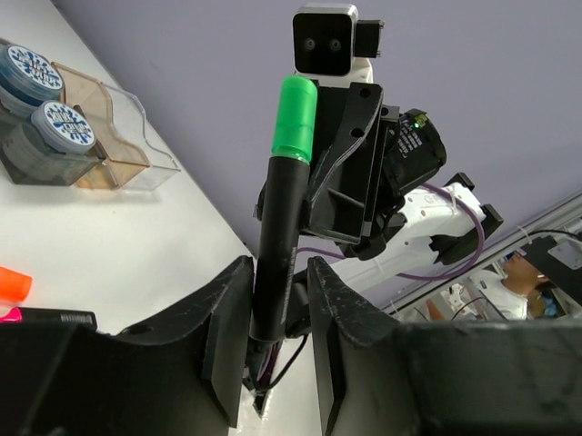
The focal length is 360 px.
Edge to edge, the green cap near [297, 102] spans 1.5 centimetres.
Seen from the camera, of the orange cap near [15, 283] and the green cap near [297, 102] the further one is the orange cap.
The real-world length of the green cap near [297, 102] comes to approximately 3.4 centimetres.
